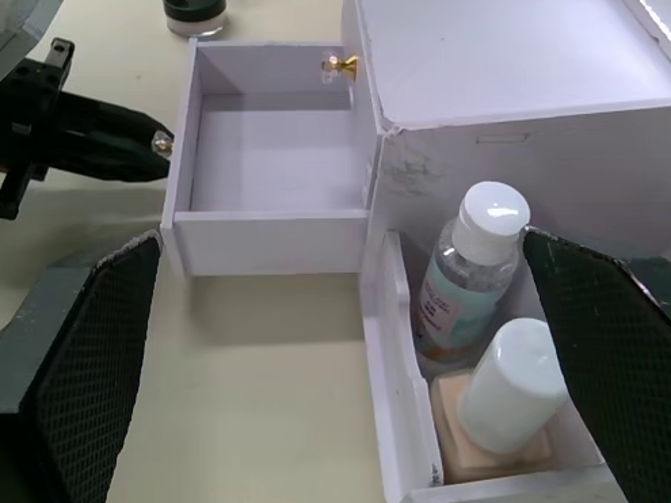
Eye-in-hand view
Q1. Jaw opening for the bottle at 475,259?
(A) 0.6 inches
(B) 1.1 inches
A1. B

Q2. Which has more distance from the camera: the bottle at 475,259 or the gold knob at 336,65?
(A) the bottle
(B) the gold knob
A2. B

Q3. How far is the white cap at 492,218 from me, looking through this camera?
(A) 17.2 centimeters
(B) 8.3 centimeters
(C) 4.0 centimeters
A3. A

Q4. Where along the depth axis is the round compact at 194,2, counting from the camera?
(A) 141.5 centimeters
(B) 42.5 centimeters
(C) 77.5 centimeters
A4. B

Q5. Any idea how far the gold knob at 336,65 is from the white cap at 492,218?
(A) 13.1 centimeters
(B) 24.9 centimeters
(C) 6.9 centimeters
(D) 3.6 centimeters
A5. A

